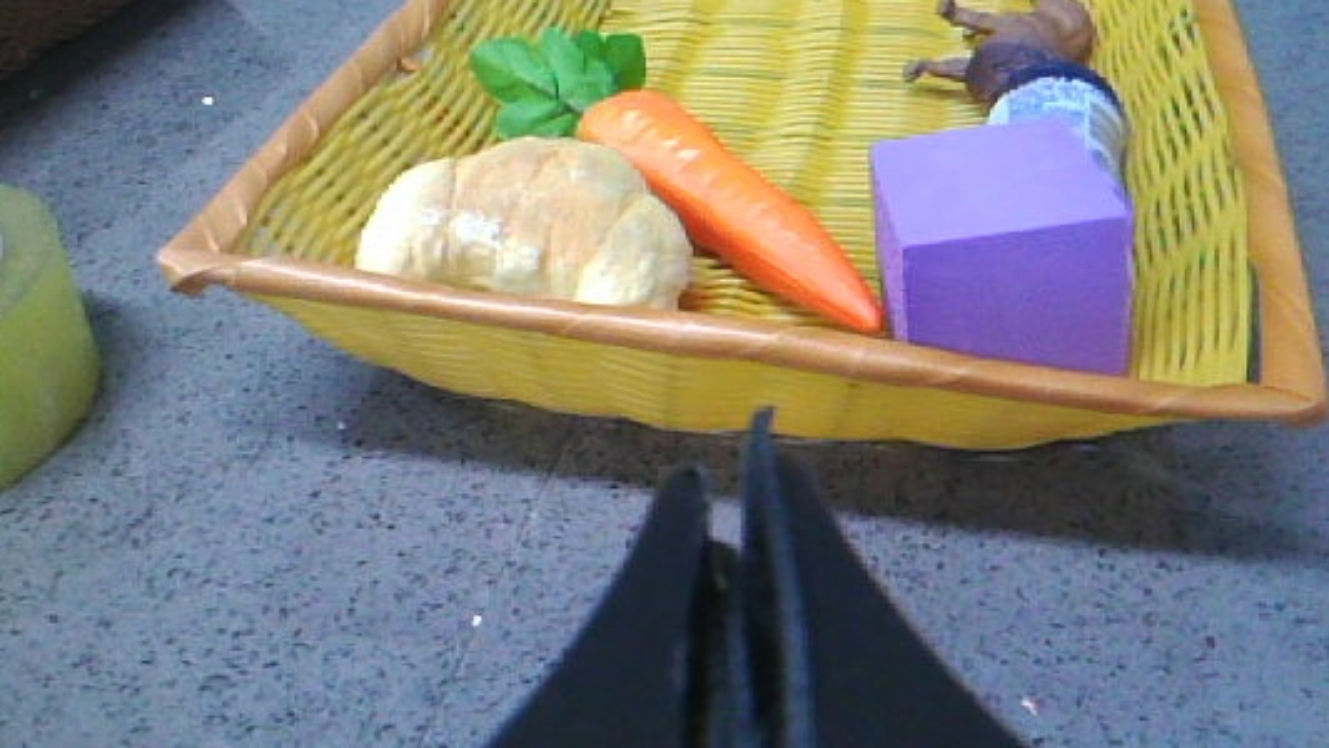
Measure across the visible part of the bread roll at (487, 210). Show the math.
Actual size: about 9.2 cm
Endpoints: (378, 199), (683, 232)
Size in pixels = sqrt((683 - 378)^2 + (232 - 199)^2) = 307 px
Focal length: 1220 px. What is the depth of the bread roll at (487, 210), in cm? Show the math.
Depth = focal length * actual size / size in pixels = 1220 * 9.2 / 307 = 36.6 cm
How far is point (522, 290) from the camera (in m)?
0.347
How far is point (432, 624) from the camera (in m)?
0.307
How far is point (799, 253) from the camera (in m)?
0.375
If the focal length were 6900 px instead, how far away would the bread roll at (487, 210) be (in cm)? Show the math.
Depth = focal length * actual size / size in pixels = 6900 * 9.2 / 307 = 206.8 cm
